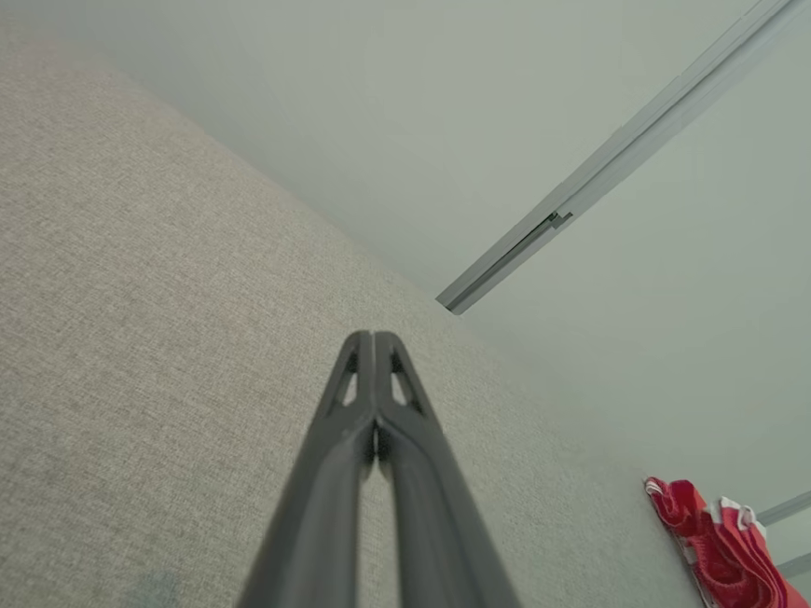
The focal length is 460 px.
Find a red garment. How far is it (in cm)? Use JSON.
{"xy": [753, 601], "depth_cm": 38.9}
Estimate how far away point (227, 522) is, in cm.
18.3
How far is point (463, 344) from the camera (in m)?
0.441
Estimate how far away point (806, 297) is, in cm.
76.5
